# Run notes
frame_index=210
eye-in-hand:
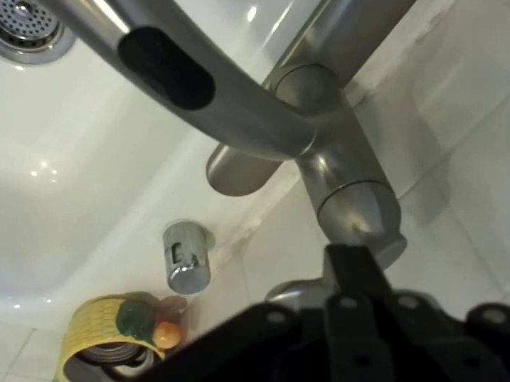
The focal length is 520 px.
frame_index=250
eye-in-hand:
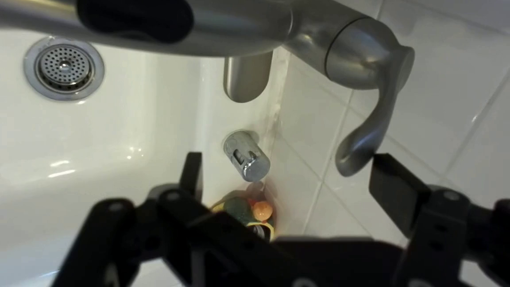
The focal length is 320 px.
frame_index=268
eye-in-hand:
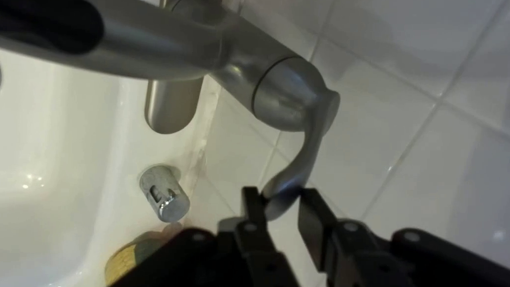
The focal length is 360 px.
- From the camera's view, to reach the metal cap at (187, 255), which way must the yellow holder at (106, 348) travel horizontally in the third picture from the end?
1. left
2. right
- 2
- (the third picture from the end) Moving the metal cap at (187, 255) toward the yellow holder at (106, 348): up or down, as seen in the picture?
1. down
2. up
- 1
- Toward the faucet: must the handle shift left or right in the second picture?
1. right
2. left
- 2
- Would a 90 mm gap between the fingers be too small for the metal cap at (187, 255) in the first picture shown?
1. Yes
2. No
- 2
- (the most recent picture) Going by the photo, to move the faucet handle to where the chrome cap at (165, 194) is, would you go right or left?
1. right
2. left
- 2
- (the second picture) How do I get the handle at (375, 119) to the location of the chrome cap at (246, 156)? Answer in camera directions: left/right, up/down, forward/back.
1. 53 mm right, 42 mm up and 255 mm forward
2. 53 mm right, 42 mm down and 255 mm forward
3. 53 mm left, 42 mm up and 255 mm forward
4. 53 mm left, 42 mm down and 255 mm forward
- 4
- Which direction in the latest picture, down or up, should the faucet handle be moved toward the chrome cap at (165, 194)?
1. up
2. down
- 2
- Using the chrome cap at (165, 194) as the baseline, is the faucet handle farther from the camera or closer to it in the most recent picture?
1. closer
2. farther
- 1
